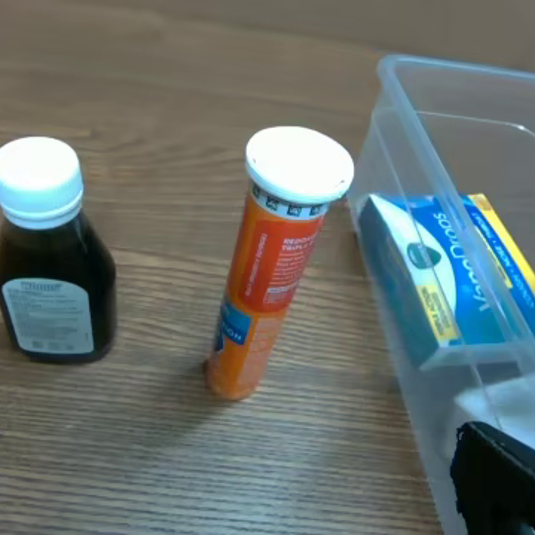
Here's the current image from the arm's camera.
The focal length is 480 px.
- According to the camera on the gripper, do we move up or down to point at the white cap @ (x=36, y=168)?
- up
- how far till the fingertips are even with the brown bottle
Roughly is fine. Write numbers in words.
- ten centimetres
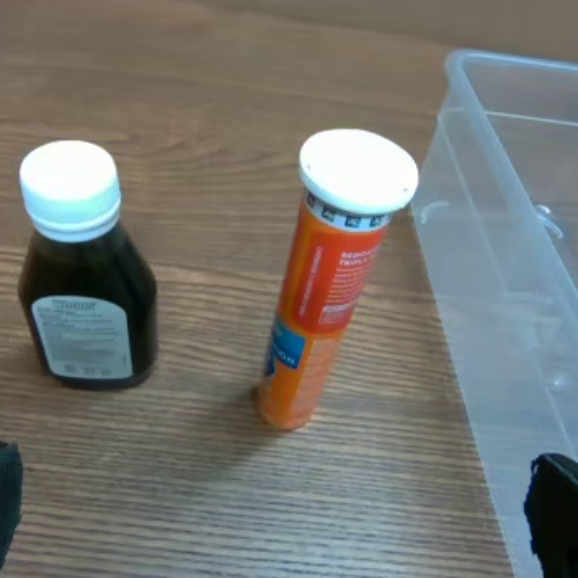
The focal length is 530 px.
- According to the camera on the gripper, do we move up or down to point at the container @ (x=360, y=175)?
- up
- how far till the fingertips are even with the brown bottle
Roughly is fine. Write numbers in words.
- ten centimetres
